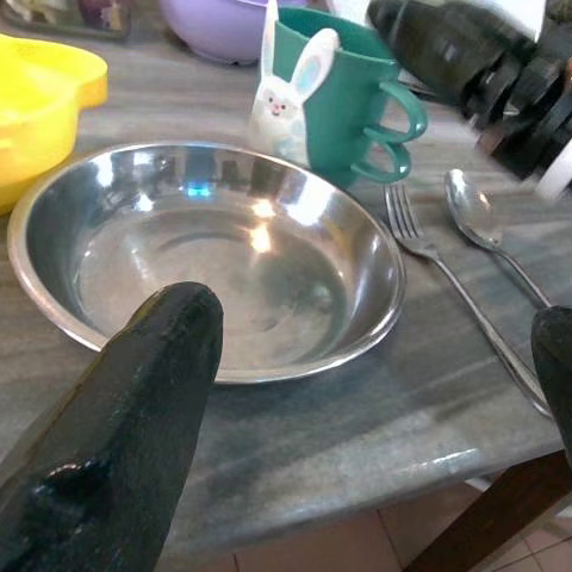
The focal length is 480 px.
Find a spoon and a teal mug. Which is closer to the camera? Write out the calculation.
Spoon: pixel (468, 203), depth ≈ 33.2 cm
Teal mug: pixel (331, 88), depth ≈ 25.2 cm
Depths: 25.2 < 33.2
Answer: teal mug
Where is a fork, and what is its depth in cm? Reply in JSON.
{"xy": [403, 219], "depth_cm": 32.2}
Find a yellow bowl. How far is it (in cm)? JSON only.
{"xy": [24, 88], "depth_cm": 23.5}
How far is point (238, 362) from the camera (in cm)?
19.3
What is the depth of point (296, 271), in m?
0.243
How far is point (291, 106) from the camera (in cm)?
26.1
